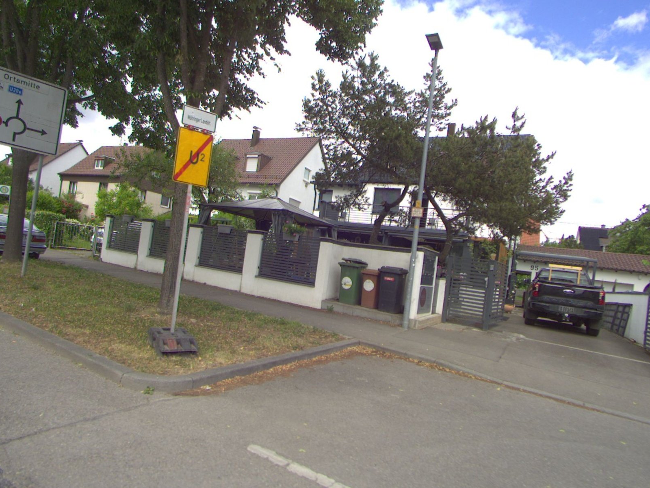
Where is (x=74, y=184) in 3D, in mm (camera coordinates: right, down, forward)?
(-26541, -6010, 42742)

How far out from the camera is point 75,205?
37651mm

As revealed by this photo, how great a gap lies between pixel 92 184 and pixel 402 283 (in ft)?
135

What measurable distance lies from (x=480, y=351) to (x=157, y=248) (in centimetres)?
1100

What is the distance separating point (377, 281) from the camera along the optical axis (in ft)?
31.7

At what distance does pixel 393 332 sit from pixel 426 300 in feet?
5.22

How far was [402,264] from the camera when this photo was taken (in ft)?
33.1

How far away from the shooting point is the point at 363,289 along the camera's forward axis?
9773mm

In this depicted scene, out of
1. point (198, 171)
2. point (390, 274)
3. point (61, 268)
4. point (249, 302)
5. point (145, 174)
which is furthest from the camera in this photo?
point (145, 174)

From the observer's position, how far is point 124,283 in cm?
1006

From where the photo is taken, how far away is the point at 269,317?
7.99 meters

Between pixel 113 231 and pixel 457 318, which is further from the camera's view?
pixel 113 231

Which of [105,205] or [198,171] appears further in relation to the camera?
[105,205]

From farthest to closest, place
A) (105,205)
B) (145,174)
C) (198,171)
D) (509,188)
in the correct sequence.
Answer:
(105,205) > (145,174) > (509,188) > (198,171)

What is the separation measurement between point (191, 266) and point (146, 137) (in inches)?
164

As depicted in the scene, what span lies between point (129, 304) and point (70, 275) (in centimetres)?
410

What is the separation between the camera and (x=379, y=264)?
34.1 ft

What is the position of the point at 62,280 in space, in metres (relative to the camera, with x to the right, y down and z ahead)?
(-6.07, 0.82, 9.25)

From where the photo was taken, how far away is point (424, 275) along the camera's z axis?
29.8 ft

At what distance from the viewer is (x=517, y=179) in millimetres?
9265

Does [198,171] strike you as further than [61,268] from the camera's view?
No

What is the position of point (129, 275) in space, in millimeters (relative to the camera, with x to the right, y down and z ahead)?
(-5987, 946, 12268)

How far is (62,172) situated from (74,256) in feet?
134
